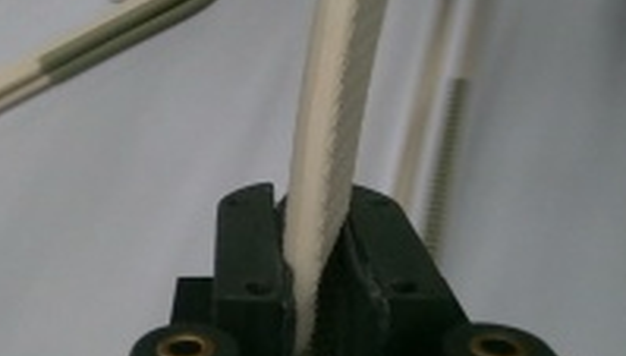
How far from the camera would you say the point at (533, 222) is in cm?
It's about 24.3 cm away.
What distance is the point at (432, 351) from the camera at in cm?
7.4 cm from the camera.
Estimate how far the point at (401, 326) lies from the point at (325, 266) in the physical scene. Use cm.
Best guess: 1.7 cm.
Find the real distance, not the image one, between the point at (429, 351) and the point at (20, 86). Use cm.
Roughly 22.9 cm in a straight line.
How far into the scene is the point at (20, 86), counting from the camera in cm?
That's 25.7 cm.
